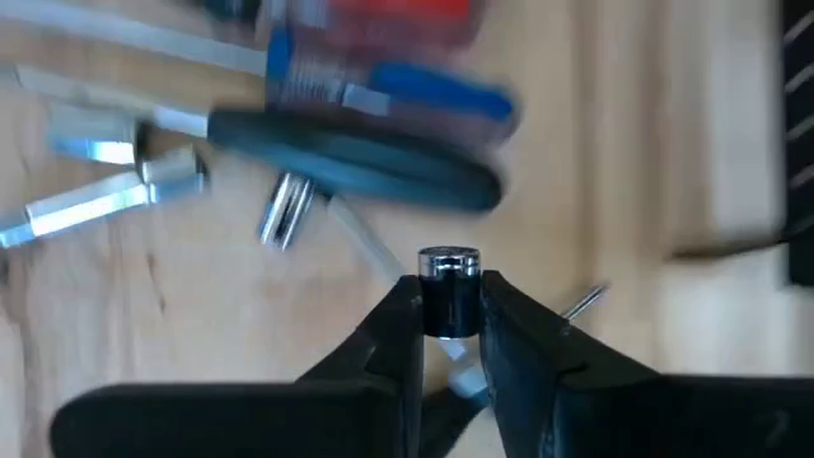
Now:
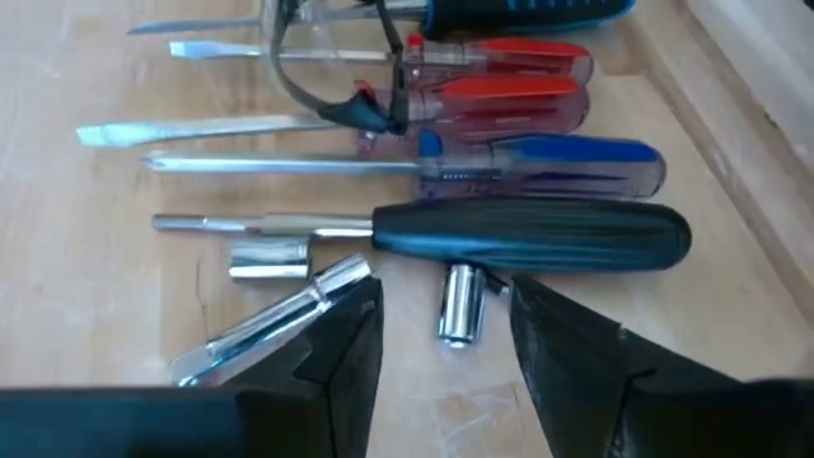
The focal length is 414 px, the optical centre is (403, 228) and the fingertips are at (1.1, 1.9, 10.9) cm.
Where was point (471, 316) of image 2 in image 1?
[297, 220]
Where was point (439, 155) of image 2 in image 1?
[288, 62]
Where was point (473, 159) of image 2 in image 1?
[325, 72]
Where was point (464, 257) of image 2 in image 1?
[298, 169]
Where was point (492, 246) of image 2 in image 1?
[323, 167]
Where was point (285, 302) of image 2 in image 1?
[111, 178]
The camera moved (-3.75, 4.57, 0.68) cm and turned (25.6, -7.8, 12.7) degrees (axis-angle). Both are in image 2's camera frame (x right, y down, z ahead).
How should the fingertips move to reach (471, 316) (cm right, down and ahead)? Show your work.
In image 1: (297, 220)
Lens distortion: small
Without the rotation = (297, 220) rotated by (-25.6, 7.8, -12.7) degrees = (370, 433)
Shift in y = 433 − 316 = 117 px
Pixels from centre = 433 − 228 = 205 px
Depth = (focal length × move down − pixels from centre × move ahead) / shift = (414 × 4.57 − 205 × 0.68) / 117 = (1891.98 − 139.4) / 117 = 1752.58 / 117 = 15.0 cm
Right of the camera = (x − centre x) × depth / focal length = (471 − 403) × 15.0 / 414 = 2.5 cm
Down from the camera = (y − centre y) × depth / focal length = (316 − 228) × 15.0 / 414 = 3.2 cm
Offset = (right, down, depth) − fingertips = (2.5, 3.2, 15.0) − (1.1, 1.9, 10.9) = (1.4, 1.3, 4.1) cm
Between the fingers? no
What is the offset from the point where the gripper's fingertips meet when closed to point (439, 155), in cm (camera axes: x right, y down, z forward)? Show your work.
In image 1: (288, 62)
Lens distortion: small
Without the rotation = (288, 62) rotated by (-25.6, 7.8, -12.7) degrees = (341, 276)
Shift in y = 276 − 155 = 121 px
Pixels from centre = 276 − 228 = 48 px
Depth = (focal length × move down − pixels from centre × move ahead) / shift = (414 × 4.57 − 48 × 0.68) / 121 = (1891.98 − 32.64) / 121 = 1859.34 / 121 = 15.4 cm
Right of the camera = (x − centre x) × depth / focal length = (439 − 403) × 15.4 / 414 = 1.3 cm
Down from the camera = (y − centre y) × depth / focal length = (155 − 228) × 15.4 / 414 = -2.7 cm
Offset = (right, down, depth) − fingertips = (1.3, -2.7, 15.4) − (1.1, 1.9, 10.9) = (0.2, -4.6, 4.5) cm
Between the fingers? no
